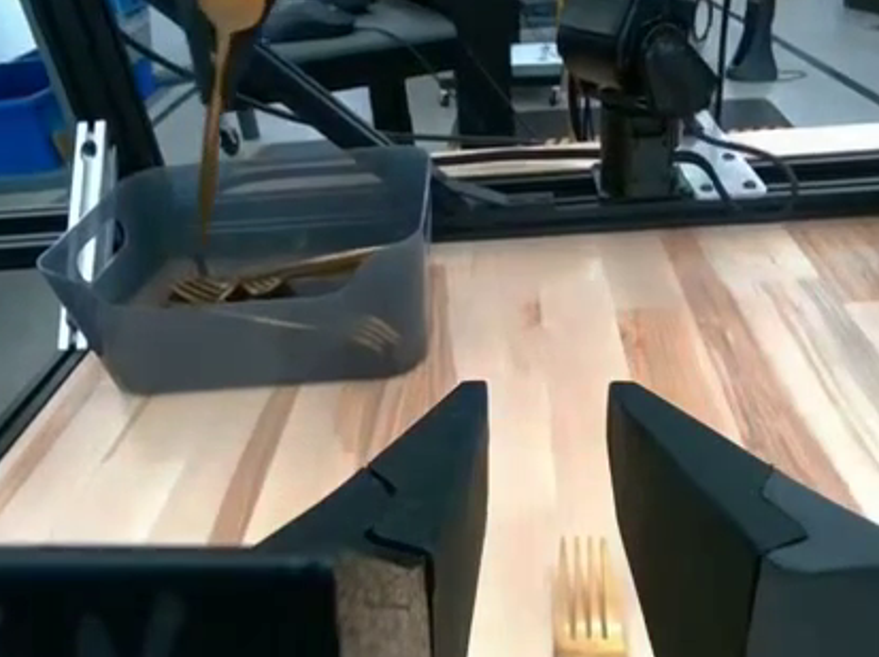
<question>would 20 cm of forward travel leave the gripper short of the gold utensil seen at (590, 617)
[1] Yes [2] No</question>
<answer>2</answer>
<question>How much lateral travel brings the tool tip in line with the gold utensil seen at (590, 617)?
[1] 2.7 cm right [2] 2.7 cm left</question>
<answer>1</answer>
